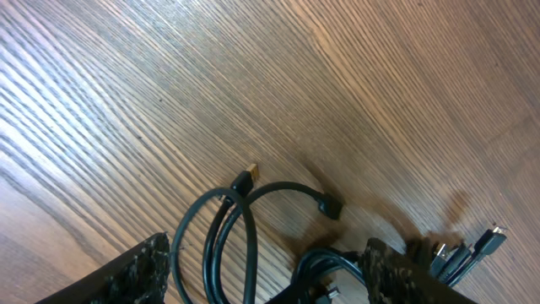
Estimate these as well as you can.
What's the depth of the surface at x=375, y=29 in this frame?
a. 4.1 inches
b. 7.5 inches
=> b
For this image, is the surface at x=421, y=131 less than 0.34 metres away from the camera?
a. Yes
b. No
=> a
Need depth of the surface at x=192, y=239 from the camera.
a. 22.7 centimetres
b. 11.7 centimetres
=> a
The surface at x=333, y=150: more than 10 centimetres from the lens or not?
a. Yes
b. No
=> a
